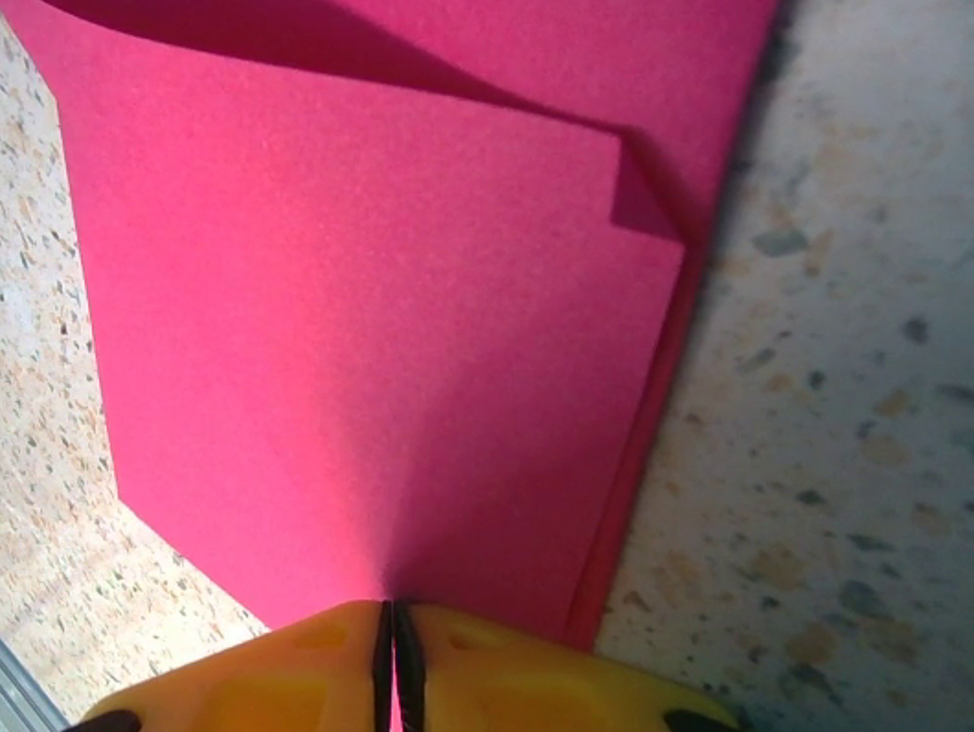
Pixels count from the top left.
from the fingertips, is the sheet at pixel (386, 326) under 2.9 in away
yes
